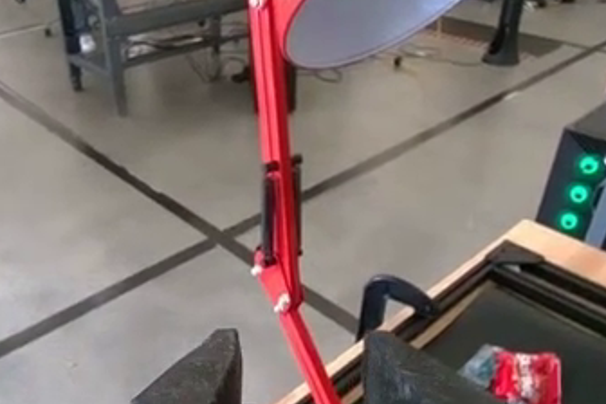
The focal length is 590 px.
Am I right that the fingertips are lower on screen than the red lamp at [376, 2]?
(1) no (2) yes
2
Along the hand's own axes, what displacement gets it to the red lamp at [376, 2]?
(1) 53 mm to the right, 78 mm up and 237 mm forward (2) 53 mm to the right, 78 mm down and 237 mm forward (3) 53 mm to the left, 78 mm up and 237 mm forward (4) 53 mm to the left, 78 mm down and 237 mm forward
1
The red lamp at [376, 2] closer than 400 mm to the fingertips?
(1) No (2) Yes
2
